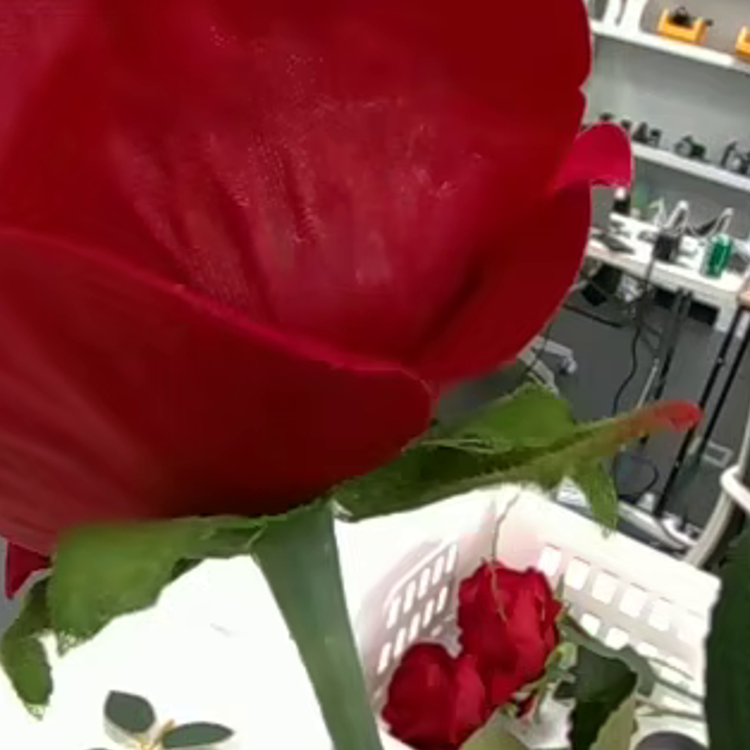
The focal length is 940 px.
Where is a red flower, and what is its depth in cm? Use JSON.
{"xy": [435, 703], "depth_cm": 61.1}
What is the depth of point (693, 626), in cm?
74.9
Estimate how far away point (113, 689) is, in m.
0.627
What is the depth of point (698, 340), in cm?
428.6
